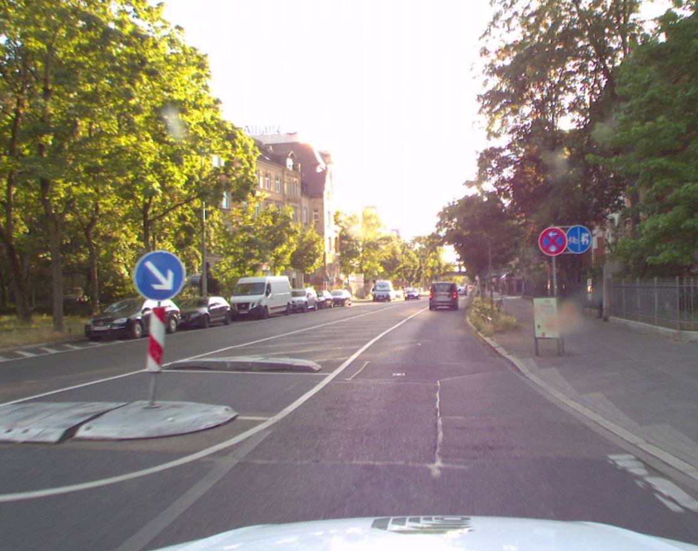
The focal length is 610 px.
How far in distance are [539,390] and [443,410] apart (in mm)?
2440

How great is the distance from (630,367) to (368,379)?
469 centimetres

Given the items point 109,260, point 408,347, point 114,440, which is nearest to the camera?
point 114,440

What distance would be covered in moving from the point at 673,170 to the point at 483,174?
1596 centimetres

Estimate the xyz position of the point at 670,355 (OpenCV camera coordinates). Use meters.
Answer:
(6.38, 1.57, 11.31)

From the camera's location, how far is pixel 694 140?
51.6ft

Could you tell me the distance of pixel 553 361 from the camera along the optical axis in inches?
475

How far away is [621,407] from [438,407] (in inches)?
96.3

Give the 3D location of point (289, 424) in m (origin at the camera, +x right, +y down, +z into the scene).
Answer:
(-0.65, 1.76, 7.34)

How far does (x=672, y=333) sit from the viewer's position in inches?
523

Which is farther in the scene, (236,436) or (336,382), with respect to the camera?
(336,382)

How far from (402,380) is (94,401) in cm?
489

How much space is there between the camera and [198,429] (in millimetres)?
6892

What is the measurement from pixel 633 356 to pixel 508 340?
18.0 ft

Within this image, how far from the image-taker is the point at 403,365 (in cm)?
1278

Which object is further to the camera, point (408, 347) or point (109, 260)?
point (109, 260)

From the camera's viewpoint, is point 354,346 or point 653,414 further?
point 354,346

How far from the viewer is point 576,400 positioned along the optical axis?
8363 mm

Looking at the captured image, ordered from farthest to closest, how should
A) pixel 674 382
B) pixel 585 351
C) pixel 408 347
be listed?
pixel 408 347 → pixel 585 351 → pixel 674 382

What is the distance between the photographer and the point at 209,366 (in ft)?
39.6

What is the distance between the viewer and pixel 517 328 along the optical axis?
1984cm

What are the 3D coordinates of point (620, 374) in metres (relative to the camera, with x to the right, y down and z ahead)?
(4.63, 1.65, 9.77)

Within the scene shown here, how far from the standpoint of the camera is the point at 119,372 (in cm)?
1308
